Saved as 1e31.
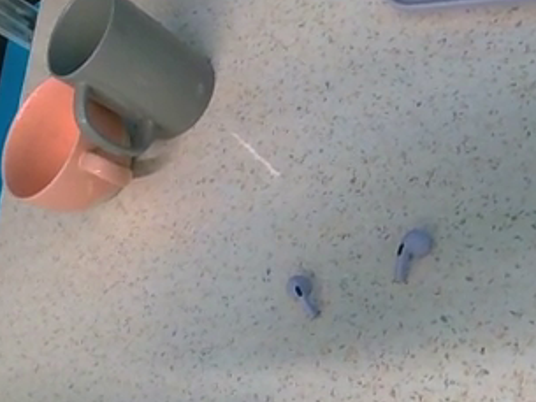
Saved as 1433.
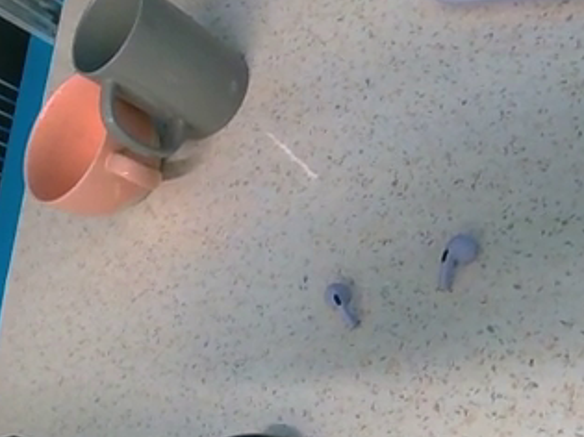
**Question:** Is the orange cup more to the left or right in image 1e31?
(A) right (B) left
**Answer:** (B)

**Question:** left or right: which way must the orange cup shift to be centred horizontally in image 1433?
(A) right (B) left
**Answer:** (A)

